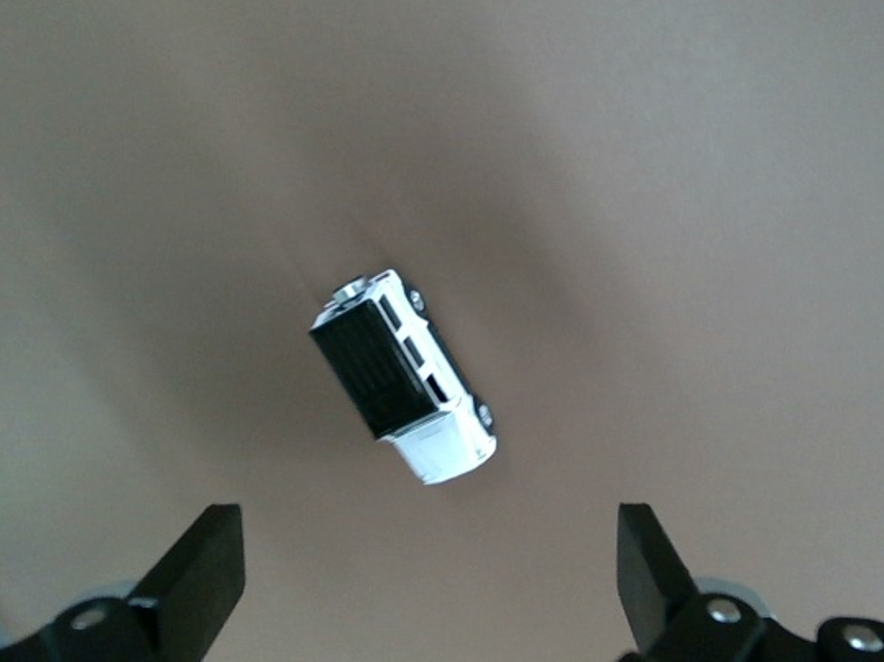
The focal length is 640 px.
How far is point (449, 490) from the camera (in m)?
0.403
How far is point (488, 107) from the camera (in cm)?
34.2
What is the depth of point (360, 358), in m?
0.338
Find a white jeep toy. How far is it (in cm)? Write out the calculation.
Pixel: (373, 332)
Edges: (346, 284), (464, 472)
Size in pixels = sqrt((464 - 346)^2 + (472 - 284)^2) = 222 px
Physical size: about 12.5 cm
Depth = focal length * physical size / size in pixels = 640 * 12.5 / 222 = 36.0 cm
